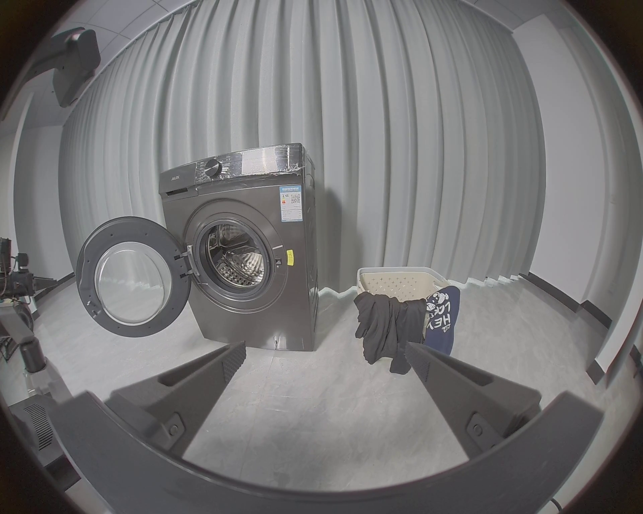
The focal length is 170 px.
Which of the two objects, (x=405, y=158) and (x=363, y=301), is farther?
(x=405, y=158)

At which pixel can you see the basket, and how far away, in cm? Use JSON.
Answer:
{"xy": [402, 281], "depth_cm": 81.3}

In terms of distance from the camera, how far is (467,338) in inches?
28.29

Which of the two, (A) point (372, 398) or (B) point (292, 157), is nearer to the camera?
(B) point (292, 157)

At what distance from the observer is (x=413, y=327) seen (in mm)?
554

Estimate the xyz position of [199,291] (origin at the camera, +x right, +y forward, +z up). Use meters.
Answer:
(-0.543, 0.663, -0.154)

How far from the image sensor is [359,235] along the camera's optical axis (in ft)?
3.824

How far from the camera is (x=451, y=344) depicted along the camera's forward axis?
1.876 feet

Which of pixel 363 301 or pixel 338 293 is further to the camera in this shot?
pixel 338 293

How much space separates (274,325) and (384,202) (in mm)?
920

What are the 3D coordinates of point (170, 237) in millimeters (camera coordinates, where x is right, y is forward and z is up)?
(-566, 522, 70)

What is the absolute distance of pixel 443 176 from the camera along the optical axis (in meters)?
0.982

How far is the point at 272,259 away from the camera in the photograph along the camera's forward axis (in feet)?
1.959

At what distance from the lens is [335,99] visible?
31.92 inches

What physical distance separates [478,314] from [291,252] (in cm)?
123.8

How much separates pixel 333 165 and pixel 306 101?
422mm

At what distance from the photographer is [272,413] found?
18.75 inches

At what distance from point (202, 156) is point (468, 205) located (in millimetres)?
1934
